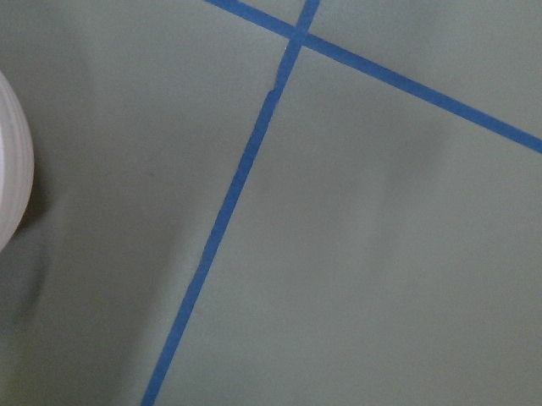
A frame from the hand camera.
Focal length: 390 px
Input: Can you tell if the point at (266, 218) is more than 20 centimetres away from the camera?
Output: Yes
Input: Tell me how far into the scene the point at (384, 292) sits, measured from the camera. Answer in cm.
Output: About 33.0 centimetres
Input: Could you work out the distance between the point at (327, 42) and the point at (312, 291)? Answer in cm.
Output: About 20.4 centimetres
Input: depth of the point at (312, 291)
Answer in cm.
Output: About 32.7 centimetres
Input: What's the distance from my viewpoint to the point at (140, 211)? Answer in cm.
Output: About 31.3 centimetres
